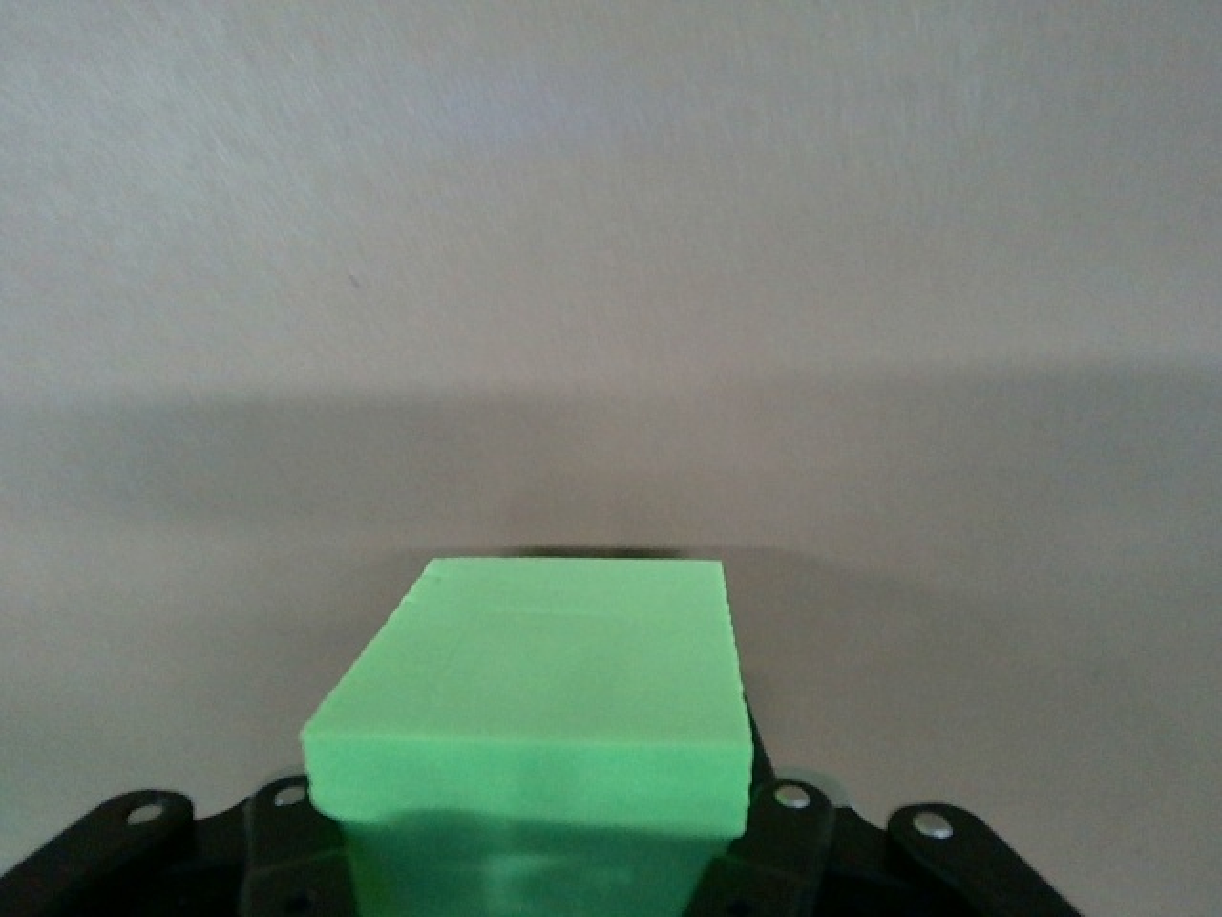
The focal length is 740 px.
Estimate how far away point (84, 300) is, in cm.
16.4
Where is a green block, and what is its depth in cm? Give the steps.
Location: (531, 746)
Edges: (302, 737), (749, 737)
Size in pixels = 749 - 302 = 447 px
Physical size: about 5.8 cm
Depth = focal length * physical size / size in pixels = 740 * 5.8 / 447 = 9.6 cm
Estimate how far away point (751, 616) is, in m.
0.172
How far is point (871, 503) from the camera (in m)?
0.163
